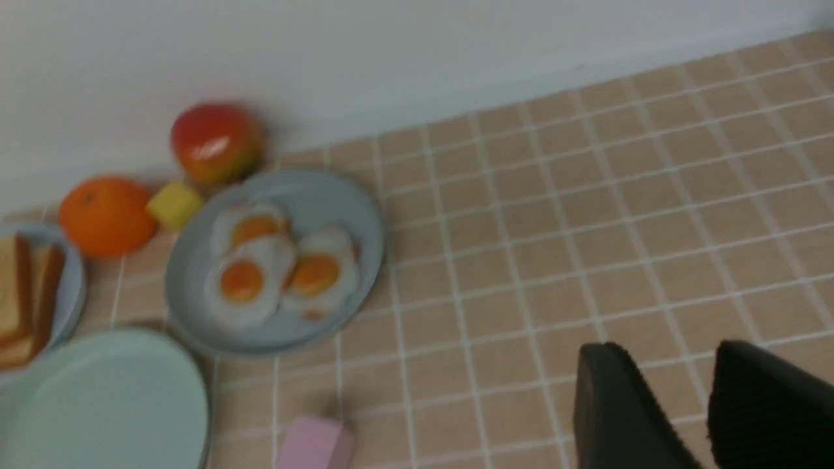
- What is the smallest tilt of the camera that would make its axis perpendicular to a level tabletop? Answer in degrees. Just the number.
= 36
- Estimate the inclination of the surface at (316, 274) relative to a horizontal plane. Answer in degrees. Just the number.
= 1
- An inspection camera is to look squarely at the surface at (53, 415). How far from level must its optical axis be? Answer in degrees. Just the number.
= 80
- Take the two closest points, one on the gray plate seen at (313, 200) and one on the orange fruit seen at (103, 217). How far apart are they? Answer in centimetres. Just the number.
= 3.3
